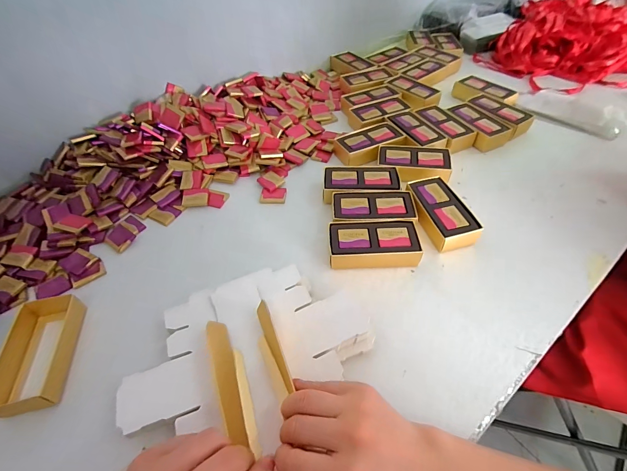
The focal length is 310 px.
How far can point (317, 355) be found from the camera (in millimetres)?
315

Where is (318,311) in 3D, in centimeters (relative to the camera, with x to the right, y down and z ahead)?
(0.6, 8.5, 34.9)

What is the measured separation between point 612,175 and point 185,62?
837mm

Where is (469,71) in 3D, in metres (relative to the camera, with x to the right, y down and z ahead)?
(0.370, -0.388, 0.743)

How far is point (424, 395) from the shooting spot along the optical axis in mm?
312

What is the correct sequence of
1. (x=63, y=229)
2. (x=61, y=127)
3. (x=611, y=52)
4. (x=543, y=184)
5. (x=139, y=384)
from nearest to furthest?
1. (x=139, y=384)
2. (x=63, y=229)
3. (x=543, y=184)
4. (x=61, y=127)
5. (x=611, y=52)

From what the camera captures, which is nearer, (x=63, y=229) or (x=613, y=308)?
(x=63, y=229)

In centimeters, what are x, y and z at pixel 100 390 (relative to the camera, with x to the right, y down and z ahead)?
(-22.5, 16.4, 33.2)

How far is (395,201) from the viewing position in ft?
1.460

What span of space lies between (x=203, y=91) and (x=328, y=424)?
0.624 meters

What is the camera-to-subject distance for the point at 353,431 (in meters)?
0.219

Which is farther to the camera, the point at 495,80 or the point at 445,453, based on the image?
the point at 495,80

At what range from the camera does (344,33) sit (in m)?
0.812

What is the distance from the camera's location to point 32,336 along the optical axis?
1.168ft

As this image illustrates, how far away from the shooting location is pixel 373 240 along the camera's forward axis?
0.401m

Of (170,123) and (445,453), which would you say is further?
(170,123)

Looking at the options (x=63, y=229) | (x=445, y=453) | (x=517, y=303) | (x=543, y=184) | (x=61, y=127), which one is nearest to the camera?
(x=445, y=453)

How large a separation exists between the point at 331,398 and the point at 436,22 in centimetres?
100.9

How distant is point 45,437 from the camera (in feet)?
0.996

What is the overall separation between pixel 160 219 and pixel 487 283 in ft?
1.520

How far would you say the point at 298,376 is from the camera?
29.8 cm

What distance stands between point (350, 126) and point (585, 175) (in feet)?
1.325

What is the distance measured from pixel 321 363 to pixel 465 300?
0.635 feet
